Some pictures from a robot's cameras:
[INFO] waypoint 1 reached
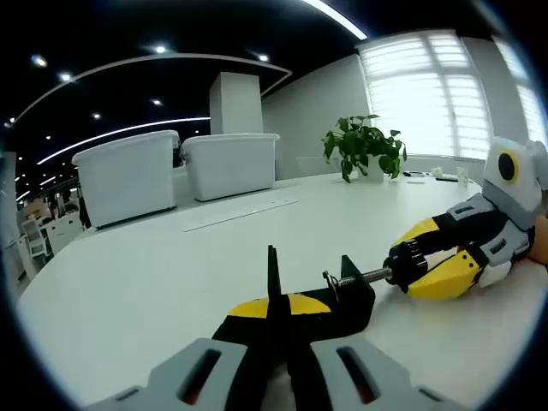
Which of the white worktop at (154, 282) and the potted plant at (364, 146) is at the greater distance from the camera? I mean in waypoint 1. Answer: The potted plant is further.
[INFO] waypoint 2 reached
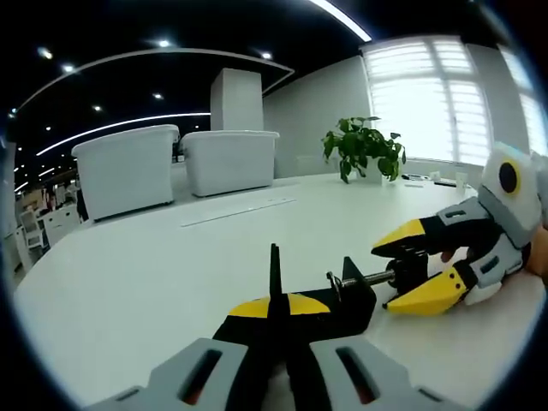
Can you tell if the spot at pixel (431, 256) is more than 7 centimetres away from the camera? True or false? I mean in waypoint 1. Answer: true
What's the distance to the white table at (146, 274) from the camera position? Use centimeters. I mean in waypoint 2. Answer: 16.2 centimetres or so.
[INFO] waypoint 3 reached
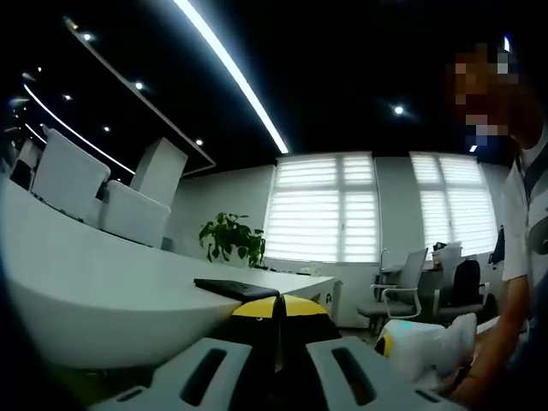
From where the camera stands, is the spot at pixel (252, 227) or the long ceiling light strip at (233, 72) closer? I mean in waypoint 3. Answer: Should be the long ceiling light strip at (233, 72).
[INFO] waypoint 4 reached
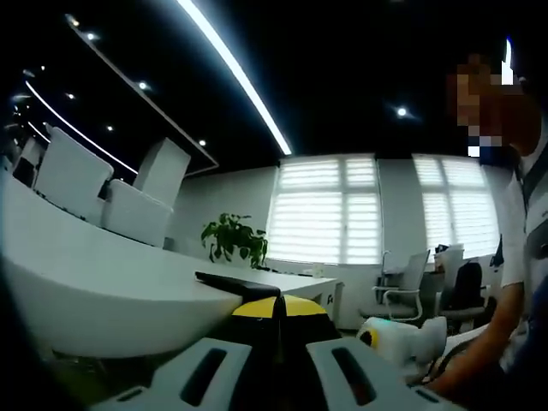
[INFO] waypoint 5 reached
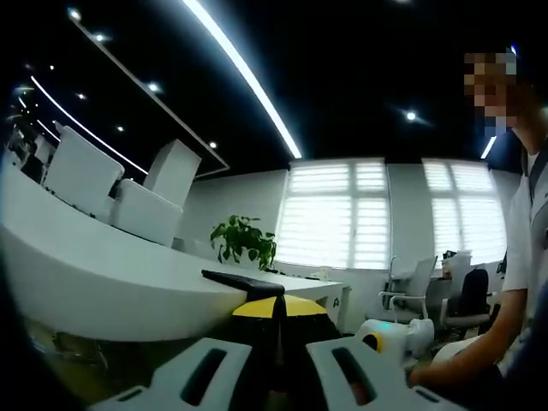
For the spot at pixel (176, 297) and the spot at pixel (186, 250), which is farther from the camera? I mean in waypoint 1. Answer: The more distant is the spot at pixel (186, 250).
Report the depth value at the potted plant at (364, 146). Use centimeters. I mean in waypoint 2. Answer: 71.8 centimetres or so.
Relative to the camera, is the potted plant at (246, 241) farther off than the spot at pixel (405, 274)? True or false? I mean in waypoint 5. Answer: false
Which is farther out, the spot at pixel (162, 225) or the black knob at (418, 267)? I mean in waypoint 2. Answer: The spot at pixel (162, 225) is the farther one.
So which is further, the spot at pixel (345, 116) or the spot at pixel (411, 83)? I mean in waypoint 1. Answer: It's the spot at pixel (345, 116).
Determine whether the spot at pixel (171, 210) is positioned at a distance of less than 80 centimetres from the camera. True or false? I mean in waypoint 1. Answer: true
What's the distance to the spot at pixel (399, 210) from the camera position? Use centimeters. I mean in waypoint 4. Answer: Close to 213.0 centimetres.
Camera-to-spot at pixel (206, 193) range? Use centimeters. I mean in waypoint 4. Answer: The depth is 357.5 centimetres.
